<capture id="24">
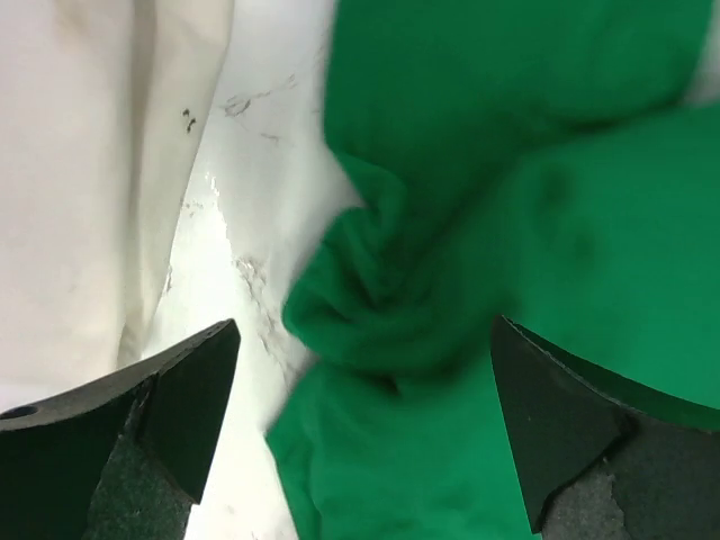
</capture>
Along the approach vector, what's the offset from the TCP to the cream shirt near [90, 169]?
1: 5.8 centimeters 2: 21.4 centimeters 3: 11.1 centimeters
1
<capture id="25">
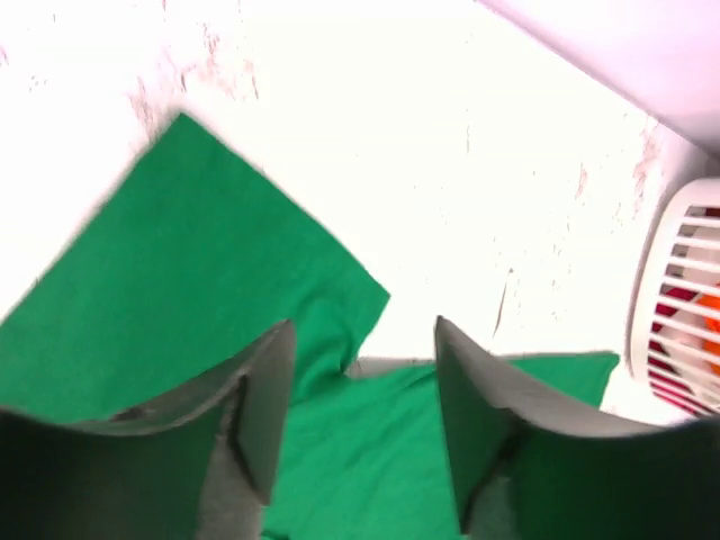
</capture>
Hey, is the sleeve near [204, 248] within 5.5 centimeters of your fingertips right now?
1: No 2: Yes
1
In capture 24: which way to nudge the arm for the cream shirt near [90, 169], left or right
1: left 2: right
1
